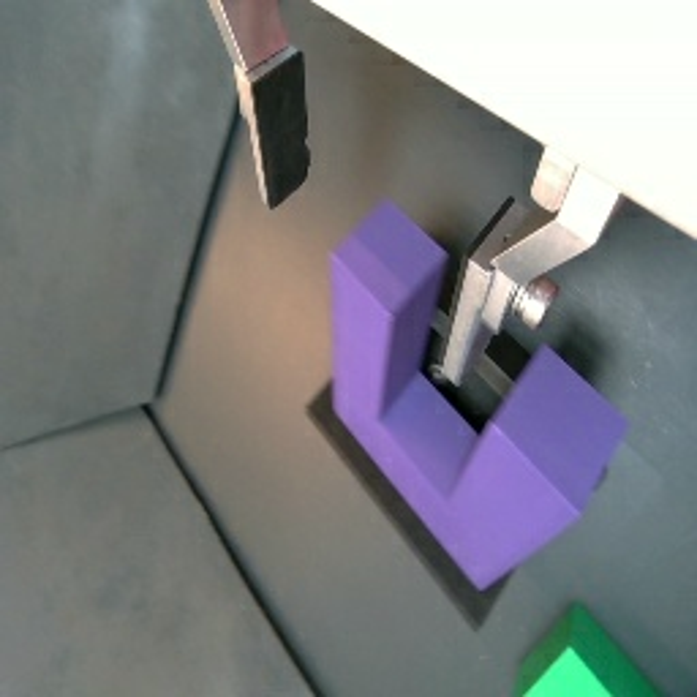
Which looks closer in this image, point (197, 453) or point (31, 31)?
point (31, 31)

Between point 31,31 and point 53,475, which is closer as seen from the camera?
point 31,31

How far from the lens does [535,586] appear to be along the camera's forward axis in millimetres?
215

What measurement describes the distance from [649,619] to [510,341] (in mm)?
111

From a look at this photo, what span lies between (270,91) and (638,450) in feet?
0.616

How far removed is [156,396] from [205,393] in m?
0.071

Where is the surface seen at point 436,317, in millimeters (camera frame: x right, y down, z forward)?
(41, -10, 180)

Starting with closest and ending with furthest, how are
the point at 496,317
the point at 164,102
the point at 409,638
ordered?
the point at 496,317 < the point at 409,638 < the point at 164,102

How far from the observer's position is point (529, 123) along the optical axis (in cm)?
7.6

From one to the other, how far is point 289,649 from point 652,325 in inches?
11.14

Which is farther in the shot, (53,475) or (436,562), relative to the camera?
(53,475)

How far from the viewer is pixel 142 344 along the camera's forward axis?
0.352 meters

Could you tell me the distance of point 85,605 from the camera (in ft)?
1.081

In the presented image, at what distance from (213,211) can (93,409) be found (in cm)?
18.0

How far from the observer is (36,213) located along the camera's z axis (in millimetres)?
306

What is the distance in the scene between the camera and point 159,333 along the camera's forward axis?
350mm

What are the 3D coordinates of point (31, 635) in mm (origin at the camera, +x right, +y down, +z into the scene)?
(-238, 166, 324)

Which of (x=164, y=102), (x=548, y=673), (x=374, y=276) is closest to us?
(x=374, y=276)

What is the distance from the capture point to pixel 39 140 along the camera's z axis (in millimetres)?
287

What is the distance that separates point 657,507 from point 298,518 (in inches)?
8.25

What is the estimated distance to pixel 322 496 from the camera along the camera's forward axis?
0.288 meters

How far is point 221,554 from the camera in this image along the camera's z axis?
33.8 centimetres

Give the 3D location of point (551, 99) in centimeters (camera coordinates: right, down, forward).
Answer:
(3.6, -3.2, 7.2)
